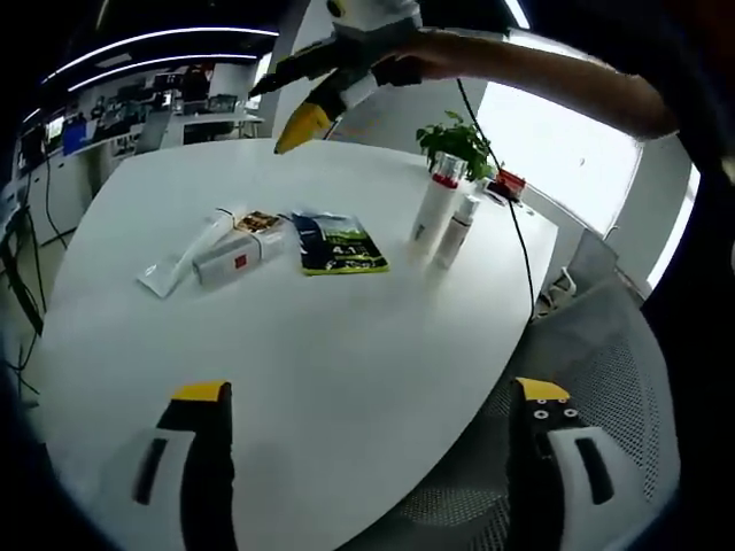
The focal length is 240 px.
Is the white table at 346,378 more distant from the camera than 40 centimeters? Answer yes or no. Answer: No
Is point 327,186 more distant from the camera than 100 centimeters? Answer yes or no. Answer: No
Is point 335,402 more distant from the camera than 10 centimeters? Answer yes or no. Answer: Yes
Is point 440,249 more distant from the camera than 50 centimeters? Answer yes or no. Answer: No
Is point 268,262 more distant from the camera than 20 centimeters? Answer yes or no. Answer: Yes
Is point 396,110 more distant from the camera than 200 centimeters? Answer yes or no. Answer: Yes
